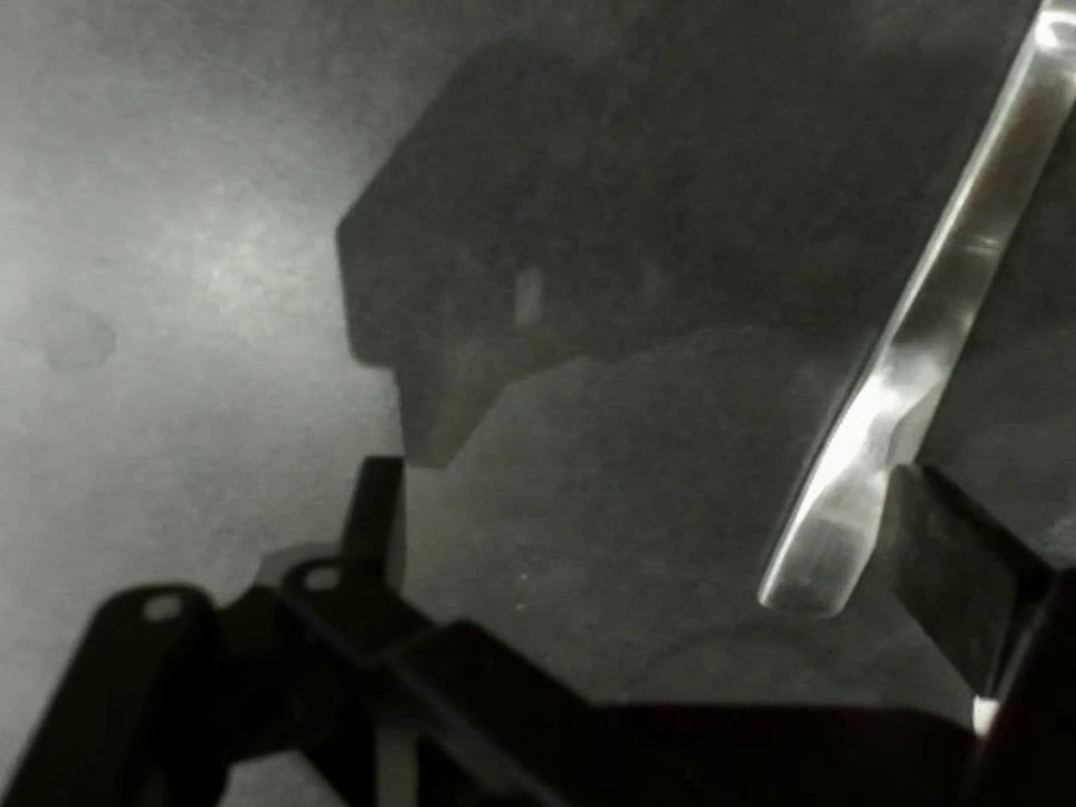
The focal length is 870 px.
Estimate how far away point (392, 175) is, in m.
0.147
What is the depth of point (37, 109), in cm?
14.4
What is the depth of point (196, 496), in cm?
18.2
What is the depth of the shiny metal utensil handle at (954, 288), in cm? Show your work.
Real size ~ 1.4 cm
Endpoints: (914, 269), (982, 301)
Apparent size = sqrt((982 - 914)**2 + (301 - 269)**2) = 75 px
Distance = focal length * real size / apparent size = 870 * 1.4 / 75 = 16.2 cm
